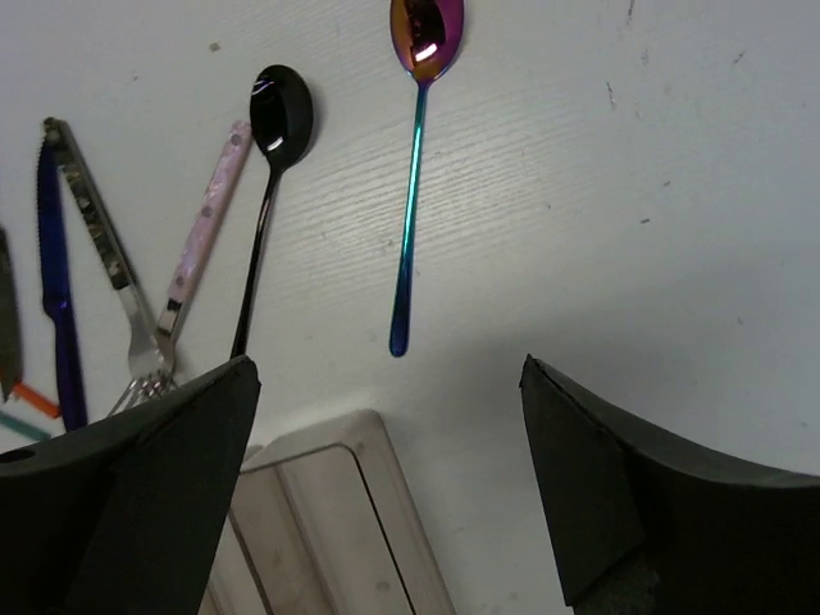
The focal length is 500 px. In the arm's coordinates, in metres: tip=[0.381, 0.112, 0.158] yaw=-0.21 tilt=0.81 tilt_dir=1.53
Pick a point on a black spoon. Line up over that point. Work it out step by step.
Black spoon: pixel (279, 96)
Going straight down, the gripper lands at: (444, 322)
Gap right in the image ≈ -0.089 m
Gap up in the image ≈ 0.123 m
Image right, in the arm's axes = (cos(yaw), sin(yaw)) = (cos(-0.21), sin(-0.21)) = (0.978, -0.208)
Image up, in the arm's axes = (-sin(yaw), cos(yaw)) = (0.208, 0.978)
Move = gap right × image right + gap up × image up = -0.089 × (0.978, -0.208) + 0.123 × (0.208, 0.978) = (-0.061, 0.139) m
Goal = tip + move = (0.381, 0.112) + (-0.061, 0.139) = (0.320, 0.251) m
Length of the move = √((-0.061)² + 0.139²) = 0.152 m
Lined up before moving (within 0.02 m)? 0.152 ≥ 0.02, so no
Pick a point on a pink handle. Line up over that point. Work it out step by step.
Pink handle: pixel (235, 153)
Going straight down, the gripper lands at: (444, 322)
Gap right in the image ≈ -0.124 m
Gap up in the image ≈ 0.098 m
Image right, in the arm's axes = (cos(yaw), sin(yaw)) = (cos(-0.21), sin(-0.21)) = (0.978, -0.208)
Image up, in the arm's axes = (-sin(yaw), cos(yaw)) = (0.208, 0.978)
Move = gap right × image right + gap up × image up = -0.124 × (0.978, -0.208) + 0.098 × (0.208, 0.978) = (-0.101, 0.122) m
Goal = tip + move = (0.381, 0.112) + (-0.101, 0.122) = (0.280, 0.234) m
Length of the move = √((-0.101)² + 0.122²) = 0.158 m
Lined up before moving (within 0.02 m)? 0.158 ≥ 0.02, so no
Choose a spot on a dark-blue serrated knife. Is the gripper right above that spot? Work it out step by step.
Dark-blue serrated knife: pixel (58, 306)
Going straight down, the gripper lands at: (444, 322)
Gap right in the image ≈ -0.256 m
Gap up in the image ≈ 0.004 m
Image right, in the arm's axes = (cos(yaw), sin(yaw)) = (cos(-0.21), sin(-0.21)) = (0.978, -0.208)
Image up, in the arm's axes = (-sin(yaw), cos(yaw)) = (0.208, 0.978)
Move = gap right × image right + gap up × image up = -0.256 × (0.978, -0.208) + 0.004 × (0.208, 0.978) = (-0.250, 0.057) m
Goal = tip + move = (0.381, 0.112) + (-0.250, 0.057) = (0.131, 0.169) m
Length of the move = √((-0.250)² + 0.057²) = 0.256 m
Lined up (within 0.02 m)? 0.256 ≥ 0.02, so no
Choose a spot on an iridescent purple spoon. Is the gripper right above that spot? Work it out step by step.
Iridescent purple spoon: pixel (426, 26)
Going straight down, the gripper lands at: (444, 322)
Gap right in the image ≈ -0.008 m
Gap up in the image ≈ 0.155 m
Image right, in the arm's axes = (cos(yaw), sin(yaw)) = (cos(-0.21), sin(-0.21)) = (0.978, -0.208)
Image up, in the arm's axes = (-sin(yaw), cos(yaw)) = (0.208, 0.978)
Move = gap right × image right + gap up × image up = -0.008 × (0.978, -0.208) + 0.155 × (0.208, 0.978) = (0.024, 0.153) m
Goal = tip + move = (0.381, 0.112) + (0.024, 0.153) = (0.405, 0.265) m
Length of the move = √(0.024² + 0.153²) = 0.155 m
Lined up (within 0.02 m)? 0.155 ≥ 0.02, so no
